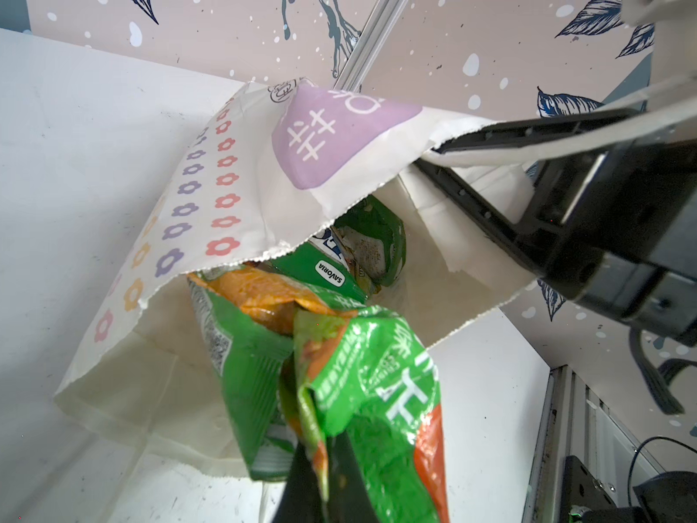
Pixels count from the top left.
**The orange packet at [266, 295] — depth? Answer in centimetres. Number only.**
10

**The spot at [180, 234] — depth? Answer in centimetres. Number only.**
11

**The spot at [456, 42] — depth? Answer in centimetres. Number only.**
57

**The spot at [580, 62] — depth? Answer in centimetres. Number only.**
48

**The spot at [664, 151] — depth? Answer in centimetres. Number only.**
12

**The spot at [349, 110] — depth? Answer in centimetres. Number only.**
14

